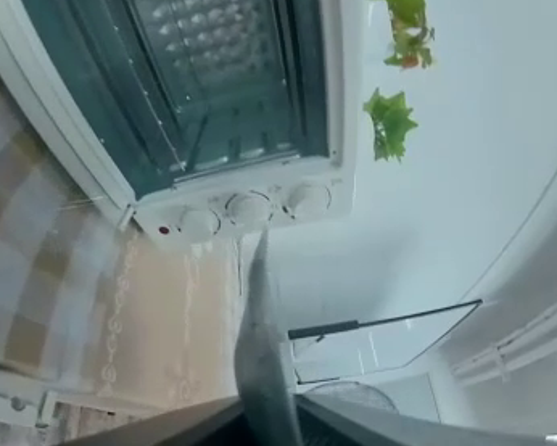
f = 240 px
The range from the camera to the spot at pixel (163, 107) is 0.342 meters.
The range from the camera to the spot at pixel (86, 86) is 0.188 meters.
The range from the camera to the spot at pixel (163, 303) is 0.304 meters.
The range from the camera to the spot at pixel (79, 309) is 0.165 meters.
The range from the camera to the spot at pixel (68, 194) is 0.185 meters.
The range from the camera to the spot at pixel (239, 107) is 0.382 meters.
